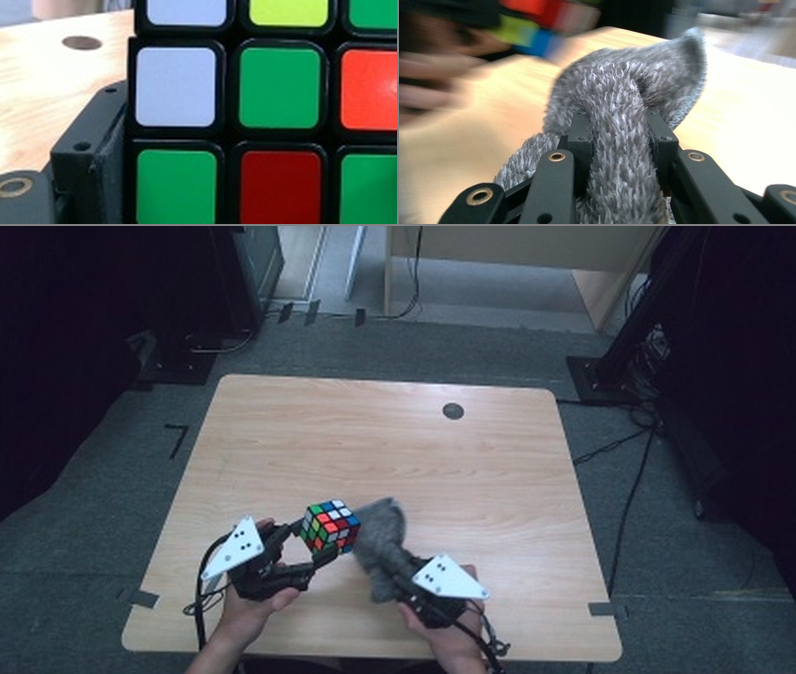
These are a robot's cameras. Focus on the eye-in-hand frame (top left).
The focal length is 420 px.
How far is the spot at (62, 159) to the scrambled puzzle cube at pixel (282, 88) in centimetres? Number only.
4.4
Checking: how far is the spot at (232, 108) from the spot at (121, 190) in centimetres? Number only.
2.8
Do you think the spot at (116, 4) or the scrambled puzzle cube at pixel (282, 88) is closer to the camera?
scrambled puzzle cube at pixel (282, 88)
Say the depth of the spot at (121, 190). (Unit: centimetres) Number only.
8.7
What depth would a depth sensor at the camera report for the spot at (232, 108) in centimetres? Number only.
8.6
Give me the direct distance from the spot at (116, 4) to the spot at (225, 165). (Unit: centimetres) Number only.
213.0
